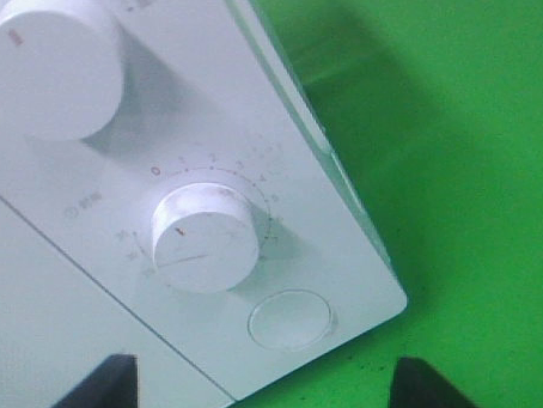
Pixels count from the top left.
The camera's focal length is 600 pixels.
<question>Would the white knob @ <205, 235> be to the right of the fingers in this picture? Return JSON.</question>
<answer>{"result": false}</answer>
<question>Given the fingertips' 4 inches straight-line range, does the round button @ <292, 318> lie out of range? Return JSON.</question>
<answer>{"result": true}</answer>
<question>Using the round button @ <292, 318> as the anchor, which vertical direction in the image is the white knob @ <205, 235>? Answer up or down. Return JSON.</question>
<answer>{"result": "up"}</answer>
